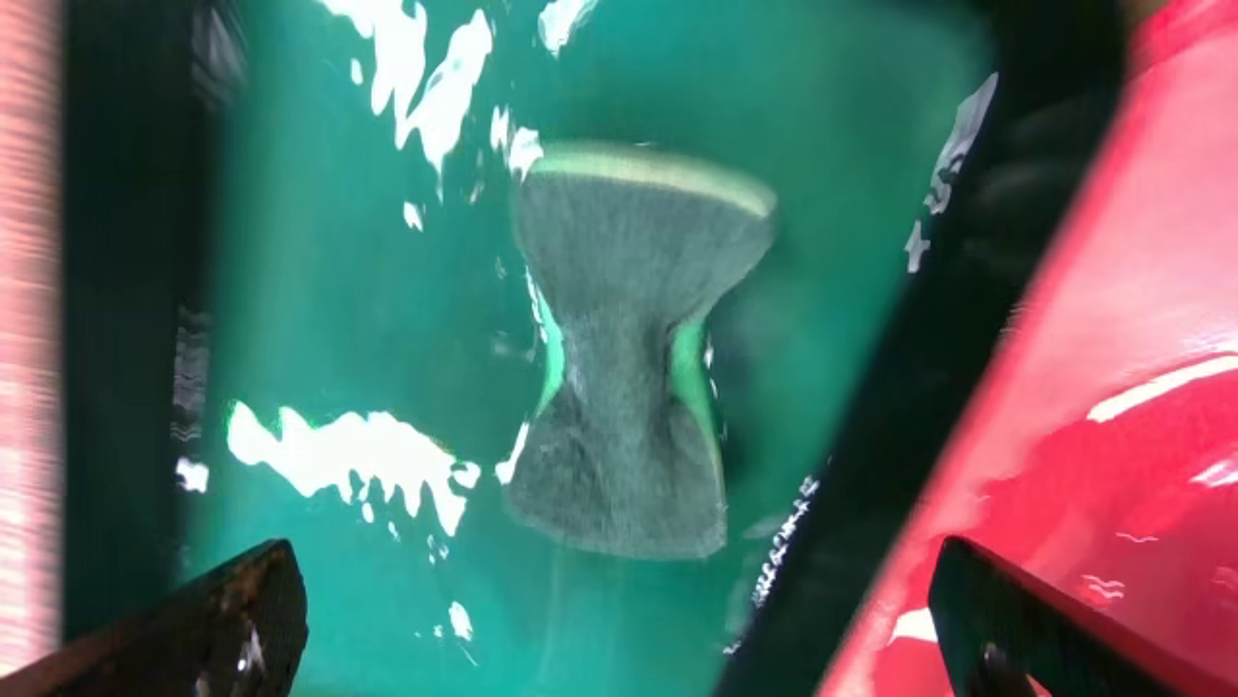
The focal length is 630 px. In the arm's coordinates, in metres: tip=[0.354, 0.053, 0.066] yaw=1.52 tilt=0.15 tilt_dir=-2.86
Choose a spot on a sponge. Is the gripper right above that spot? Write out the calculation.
Sponge: at (629, 368)
Where the gripper would land: (626, 441)
Offset right in the image ≈ 0.000 m
Offset up in the image ≈ 0.017 m
Image right, in the arm's axes = (cos(yaw), sin(yaw)) = (cos(1.52), sin(1.52)) = (0.051, 0.999)
Image up, in the arm's axes = (-sin(yaw), cos(yaw)) = (-0.999, 0.051)
Move = offset right × image right + offset up × image up = 0.000 × (0.051, 0.999) + 0.017 × (-0.999, 0.051) = (-0.017, 0.001) m
Target = tip + move = (0.354, 0.053) + (-0.017, 0.001) = (0.337, 0.054) m
Distance to move = √((-0.017)² + 0.001²) = 0.017 m
Lined up (within 0.02 m)? 0.017 < 0.02, so yes
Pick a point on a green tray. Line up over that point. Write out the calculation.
Green tray: at (349, 291)
Where the gripper would land: (626, 441)
Offset right in the image ≈ -0.073 m
Offset up in the image ≈ 0.025 m
Image right, in the arm's axes = (cos(yaw), sin(yaw)) = (cos(1.52), sin(1.52)) = (0.051, 0.999)
Image up, in the arm's axes = (-sin(yaw), cos(yaw)) = (-0.999, 0.051)
Move = offset right × image right + offset up × image up = -0.073 × (0.051, 0.999) + 0.025 × (-0.999, 0.051) = (-0.029, -0.072) m
Target = tip + move = (0.354, 0.053) + (-0.029, -0.072) = (0.325, -0.019) m
Distance to move = √((-0.029)² + (-0.072)²) = 0.078 m
Lined up already (within 0.02 m)? 0.078 ≥ 0.02, so no
